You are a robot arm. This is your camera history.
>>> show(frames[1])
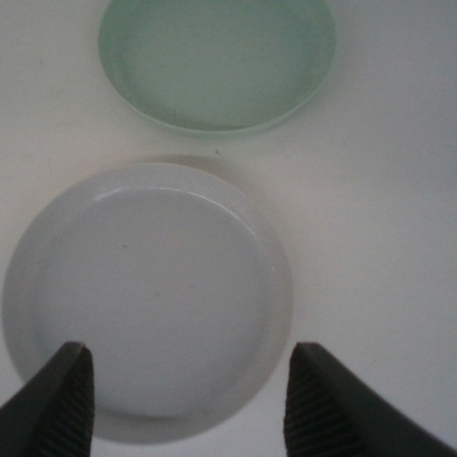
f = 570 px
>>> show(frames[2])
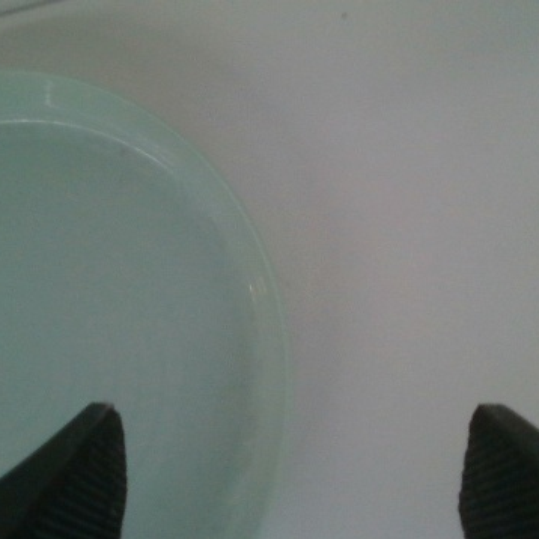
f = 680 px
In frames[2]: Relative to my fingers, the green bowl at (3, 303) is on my left.
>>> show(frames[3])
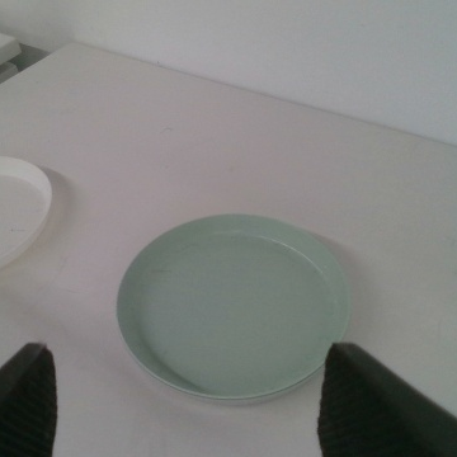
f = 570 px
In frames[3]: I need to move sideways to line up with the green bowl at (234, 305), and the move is 5.3 centimetres to the right.
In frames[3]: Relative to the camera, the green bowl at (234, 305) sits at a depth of 47.5 centimetres.
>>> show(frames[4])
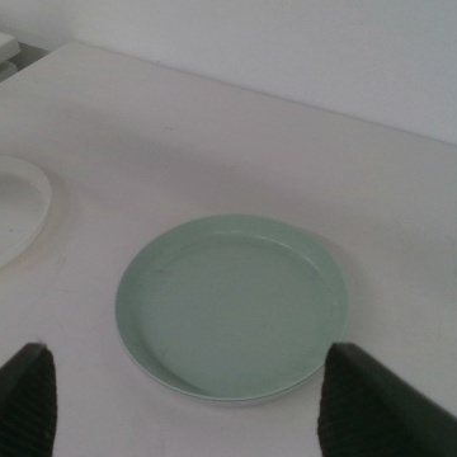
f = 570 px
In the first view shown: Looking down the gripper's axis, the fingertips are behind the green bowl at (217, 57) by 37.3 centimetres.
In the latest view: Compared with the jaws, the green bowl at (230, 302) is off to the right.
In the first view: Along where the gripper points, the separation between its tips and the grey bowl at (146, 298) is 23.7 centimetres.
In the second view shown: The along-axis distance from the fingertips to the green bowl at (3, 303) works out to 10.1 centimetres.
